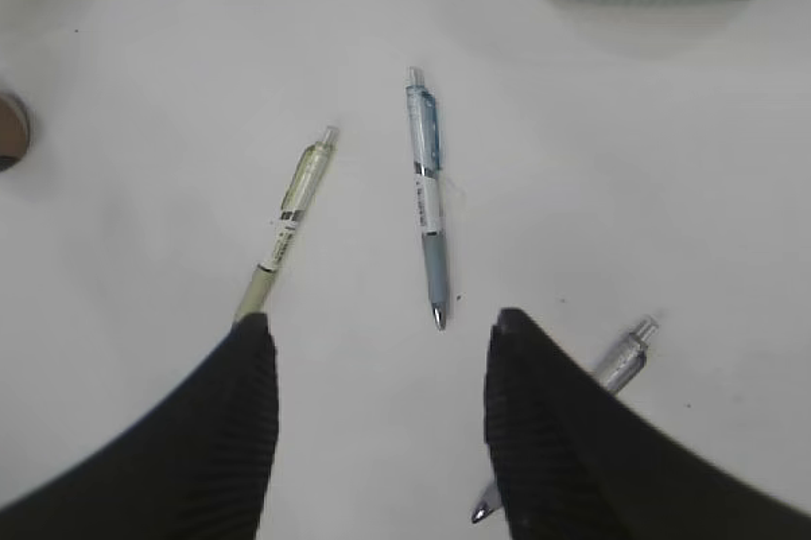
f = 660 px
From the lens, the grey pen at <625, 361> is about 34.4 centimeters away.
The remaining forward travel before the fingers are even with the blue-grey pen at <422, 103> is 26.0 centimeters.
In the plane at right angles to the fingers, the tool must move to align with the grey pen at <625, 361> by 13.1 centimeters to the right and 15.0 centimeters down.
To bring the tool in line with the blue-grey pen at <422, 103>, nudge it right.
